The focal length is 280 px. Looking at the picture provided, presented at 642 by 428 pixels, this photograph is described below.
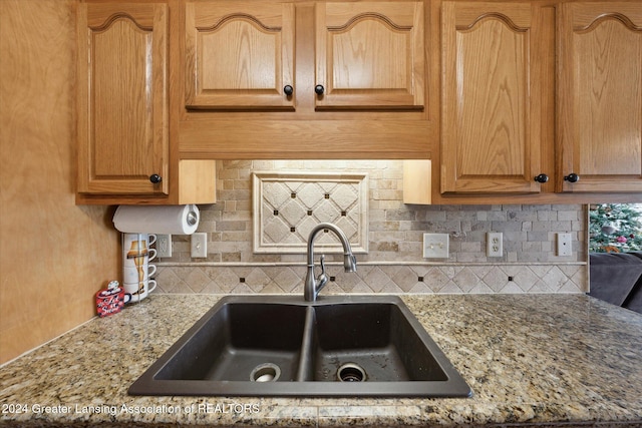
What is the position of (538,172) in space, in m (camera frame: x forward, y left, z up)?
(1.00, -0.76, 0.14)

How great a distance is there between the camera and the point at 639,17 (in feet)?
3.23

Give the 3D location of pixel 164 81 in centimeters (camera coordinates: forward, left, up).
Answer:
(97, 54, 46)

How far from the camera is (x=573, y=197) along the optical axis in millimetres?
1016

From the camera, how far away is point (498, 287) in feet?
4.30

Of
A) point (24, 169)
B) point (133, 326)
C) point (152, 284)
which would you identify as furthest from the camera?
point (152, 284)

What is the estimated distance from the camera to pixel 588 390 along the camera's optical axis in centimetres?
65

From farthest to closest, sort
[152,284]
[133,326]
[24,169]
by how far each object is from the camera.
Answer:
[152,284] → [133,326] → [24,169]

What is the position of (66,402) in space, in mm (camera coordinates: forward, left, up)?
(626, 562, -417)

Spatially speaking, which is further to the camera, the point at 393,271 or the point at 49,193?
the point at 393,271

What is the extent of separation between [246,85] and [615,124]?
129cm

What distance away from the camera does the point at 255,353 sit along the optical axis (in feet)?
3.71

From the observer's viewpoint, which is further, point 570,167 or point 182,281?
point 182,281

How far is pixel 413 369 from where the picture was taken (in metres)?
0.92

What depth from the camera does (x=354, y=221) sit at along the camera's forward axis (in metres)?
1.30

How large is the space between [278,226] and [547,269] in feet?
4.12

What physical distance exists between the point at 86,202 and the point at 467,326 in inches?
55.5

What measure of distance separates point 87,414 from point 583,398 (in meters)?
1.07

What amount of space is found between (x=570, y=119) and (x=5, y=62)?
176 centimetres

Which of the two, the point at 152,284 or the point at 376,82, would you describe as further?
the point at 152,284

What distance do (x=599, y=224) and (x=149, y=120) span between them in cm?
493

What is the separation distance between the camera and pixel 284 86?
97cm

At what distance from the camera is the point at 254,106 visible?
38.5 inches
